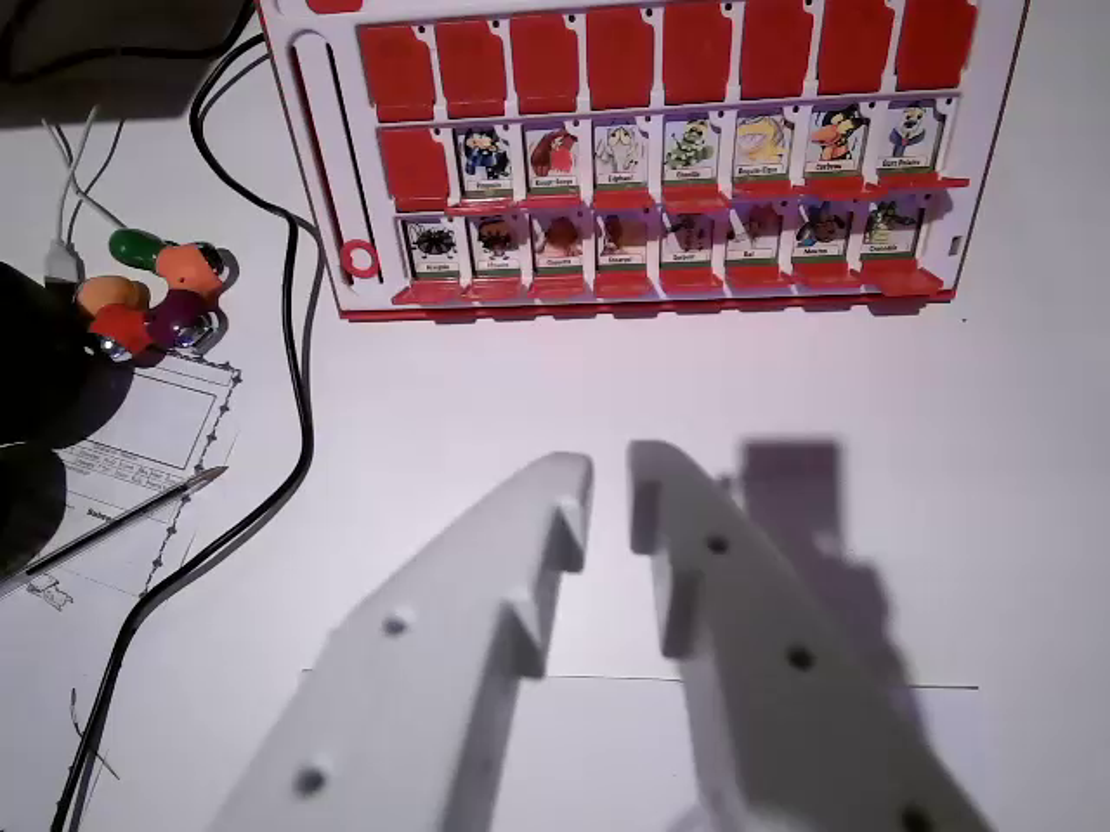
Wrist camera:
Q1. position of the red plastic flap-board game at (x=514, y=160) wrt camera, x right, y up, z backward, units cm?
A1. (-2.0, 10.7, -27.5)

Q2. What are the coordinates, in cm, of the card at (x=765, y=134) in a camera-centered frame with axes x right, y up, z backward?
A2. (9.1, 11.4, -26.4)

